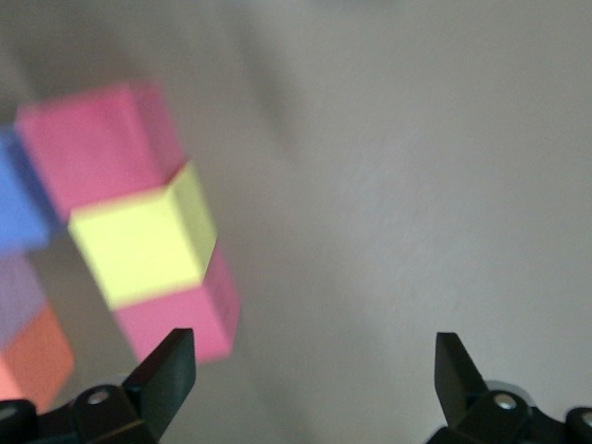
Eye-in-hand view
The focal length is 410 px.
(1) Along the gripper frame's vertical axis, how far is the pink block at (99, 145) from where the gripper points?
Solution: up 8.6 cm
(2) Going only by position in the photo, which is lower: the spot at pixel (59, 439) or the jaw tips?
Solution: the spot at pixel (59, 439)
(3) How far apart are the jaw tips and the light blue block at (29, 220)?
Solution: 18.6 cm
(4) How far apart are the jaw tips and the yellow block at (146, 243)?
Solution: 13.6 cm
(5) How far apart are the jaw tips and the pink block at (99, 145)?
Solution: 16.3 cm
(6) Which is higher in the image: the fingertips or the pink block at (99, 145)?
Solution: the pink block at (99, 145)
